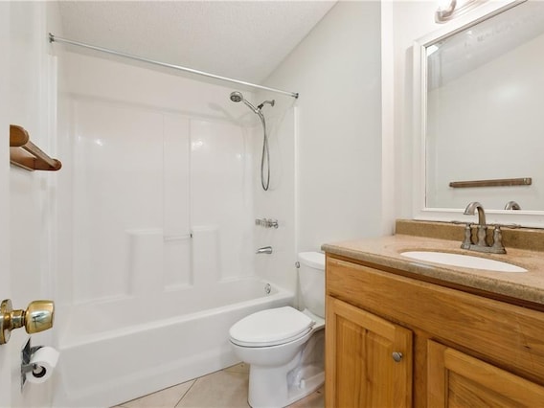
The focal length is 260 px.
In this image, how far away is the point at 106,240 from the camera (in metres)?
2.16

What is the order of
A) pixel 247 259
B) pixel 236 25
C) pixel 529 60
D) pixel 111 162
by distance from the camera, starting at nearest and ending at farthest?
pixel 529 60
pixel 236 25
pixel 111 162
pixel 247 259

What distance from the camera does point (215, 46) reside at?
1.98 meters

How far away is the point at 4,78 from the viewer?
446 millimetres

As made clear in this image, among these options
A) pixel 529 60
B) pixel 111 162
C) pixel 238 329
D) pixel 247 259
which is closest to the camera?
pixel 529 60

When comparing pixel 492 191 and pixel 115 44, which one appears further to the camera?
pixel 115 44

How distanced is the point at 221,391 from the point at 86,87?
238 centimetres

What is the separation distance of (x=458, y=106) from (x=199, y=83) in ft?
6.99

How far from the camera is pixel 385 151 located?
1.36 metres

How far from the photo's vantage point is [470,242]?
0.98m

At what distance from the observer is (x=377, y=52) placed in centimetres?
137

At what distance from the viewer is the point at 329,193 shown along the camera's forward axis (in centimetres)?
170

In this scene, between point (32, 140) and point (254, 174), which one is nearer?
point (32, 140)

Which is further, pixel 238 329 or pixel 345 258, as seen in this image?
pixel 238 329

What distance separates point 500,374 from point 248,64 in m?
2.42

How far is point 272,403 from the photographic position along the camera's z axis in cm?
140

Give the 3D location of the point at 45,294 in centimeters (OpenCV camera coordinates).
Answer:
(-104, 42, 126)

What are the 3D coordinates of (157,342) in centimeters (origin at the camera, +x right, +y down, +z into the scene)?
(-67, 81, 156)

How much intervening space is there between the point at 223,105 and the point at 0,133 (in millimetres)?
2333

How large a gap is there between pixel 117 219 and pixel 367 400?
2135 mm

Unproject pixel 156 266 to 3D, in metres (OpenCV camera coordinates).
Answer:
(-0.98, 0.54, 2.27)

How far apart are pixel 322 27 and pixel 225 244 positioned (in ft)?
6.53

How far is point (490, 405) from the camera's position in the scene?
57cm
